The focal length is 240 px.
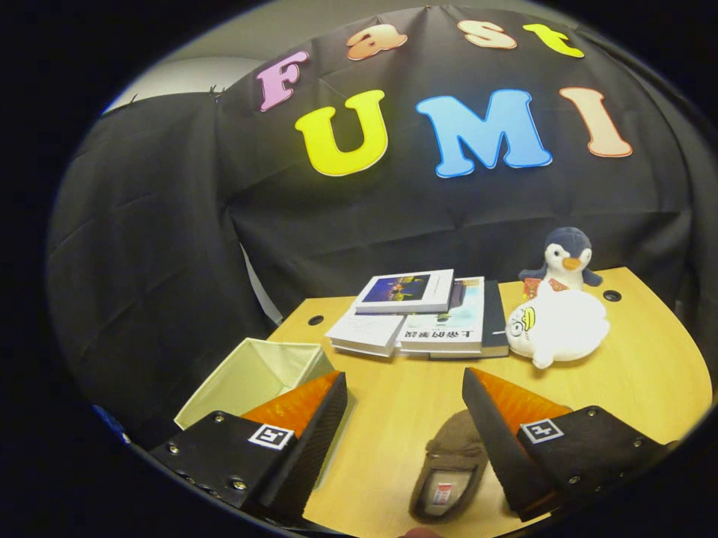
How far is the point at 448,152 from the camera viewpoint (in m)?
0.60

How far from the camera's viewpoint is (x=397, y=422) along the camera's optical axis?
13.00 inches

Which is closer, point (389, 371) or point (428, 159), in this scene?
point (389, 371)

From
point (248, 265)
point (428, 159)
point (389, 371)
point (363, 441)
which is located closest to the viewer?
point (363, 441)

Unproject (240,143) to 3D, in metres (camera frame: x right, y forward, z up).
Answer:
(-0.553, 0.855, 0.625)

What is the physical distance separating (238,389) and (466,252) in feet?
2.43

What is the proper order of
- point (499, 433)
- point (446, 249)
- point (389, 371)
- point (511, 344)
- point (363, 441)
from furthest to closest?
1. point (446, 249)
2. point (389, 371)
3. point (511, 344)
4. point (363, 441)
5. point (499, 433)

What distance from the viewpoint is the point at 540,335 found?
1.011ft

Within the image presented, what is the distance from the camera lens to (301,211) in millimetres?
885

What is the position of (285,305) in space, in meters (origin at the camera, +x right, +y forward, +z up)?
(-0.362, 1.146, -0.195)

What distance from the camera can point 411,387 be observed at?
39.7cm

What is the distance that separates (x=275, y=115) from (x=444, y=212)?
0.79m

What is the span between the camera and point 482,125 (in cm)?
51.7

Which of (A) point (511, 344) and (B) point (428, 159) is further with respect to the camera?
(B) point (428, 159)

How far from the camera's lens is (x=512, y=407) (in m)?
0.08

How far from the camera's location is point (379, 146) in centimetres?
67.3

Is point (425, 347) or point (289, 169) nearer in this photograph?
point (425, 347)

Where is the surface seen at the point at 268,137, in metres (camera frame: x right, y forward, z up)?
(-0.385, 0.795, 0.593)

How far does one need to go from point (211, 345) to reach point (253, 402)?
650 mm

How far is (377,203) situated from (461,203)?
0.872ft

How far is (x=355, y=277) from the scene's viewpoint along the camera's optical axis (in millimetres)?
915

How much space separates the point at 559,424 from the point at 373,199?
785mm

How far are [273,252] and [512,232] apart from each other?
90.6 centimetres
